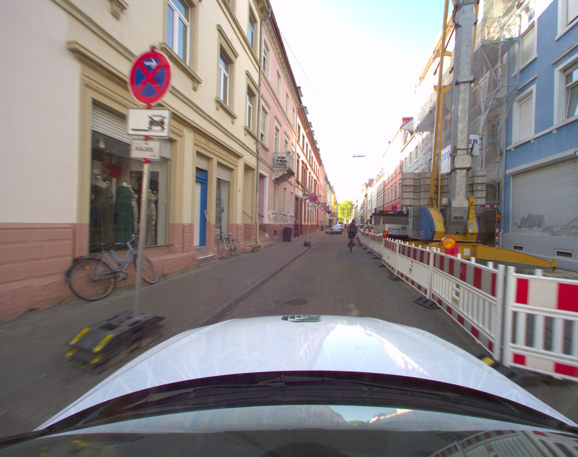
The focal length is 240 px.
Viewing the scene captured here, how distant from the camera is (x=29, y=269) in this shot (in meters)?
3.55

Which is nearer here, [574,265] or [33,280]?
[33,280]

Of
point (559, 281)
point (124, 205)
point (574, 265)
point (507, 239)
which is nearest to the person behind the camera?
point (124, 205)

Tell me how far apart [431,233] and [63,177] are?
10138 mm

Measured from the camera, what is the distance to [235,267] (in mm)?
7205

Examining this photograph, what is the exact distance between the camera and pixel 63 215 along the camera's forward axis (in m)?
3.99

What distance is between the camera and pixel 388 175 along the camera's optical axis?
41.4 m

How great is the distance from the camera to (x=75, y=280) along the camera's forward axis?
4.03 meters

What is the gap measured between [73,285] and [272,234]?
37.3 feet

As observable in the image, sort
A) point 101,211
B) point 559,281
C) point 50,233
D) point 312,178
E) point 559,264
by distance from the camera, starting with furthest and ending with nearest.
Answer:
point 312,178 > point 559,264 > point 559,281 > point 101,211 > point 50,233

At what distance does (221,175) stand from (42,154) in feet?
18.9

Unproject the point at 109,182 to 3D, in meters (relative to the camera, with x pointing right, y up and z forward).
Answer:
(-4.31, 1.10, 5.98)

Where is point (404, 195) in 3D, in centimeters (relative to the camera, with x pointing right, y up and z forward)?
(506, 144, 1041)

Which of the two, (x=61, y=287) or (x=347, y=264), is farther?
(x=347, y=264)

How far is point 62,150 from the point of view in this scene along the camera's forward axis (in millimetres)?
3941

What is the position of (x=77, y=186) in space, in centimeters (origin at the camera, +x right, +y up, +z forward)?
(-351, 68, 417)

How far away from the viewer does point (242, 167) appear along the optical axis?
10569mm

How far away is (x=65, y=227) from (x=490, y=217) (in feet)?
55.7

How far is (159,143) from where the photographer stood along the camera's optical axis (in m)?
2.84

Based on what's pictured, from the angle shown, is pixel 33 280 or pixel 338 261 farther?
pixel 338 261

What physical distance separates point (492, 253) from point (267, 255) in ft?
26.1

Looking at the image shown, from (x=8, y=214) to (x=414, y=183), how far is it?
38.7ft

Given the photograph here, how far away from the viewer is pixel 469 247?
32.5ft
